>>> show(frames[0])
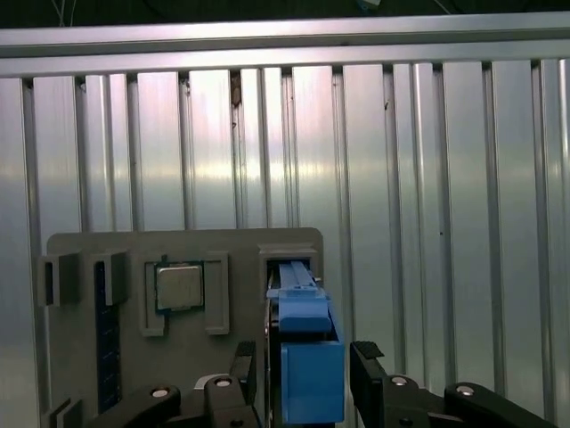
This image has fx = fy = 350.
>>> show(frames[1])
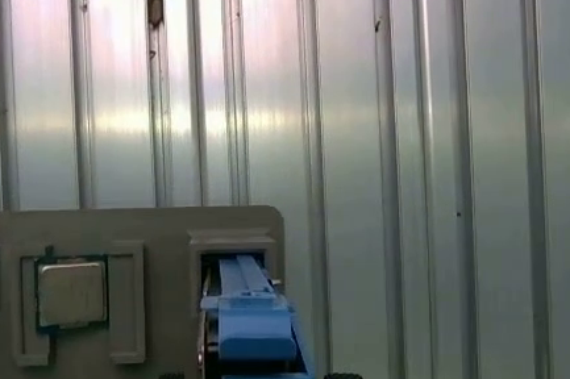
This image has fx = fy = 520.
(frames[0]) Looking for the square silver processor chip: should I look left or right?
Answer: left
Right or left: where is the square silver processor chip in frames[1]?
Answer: left
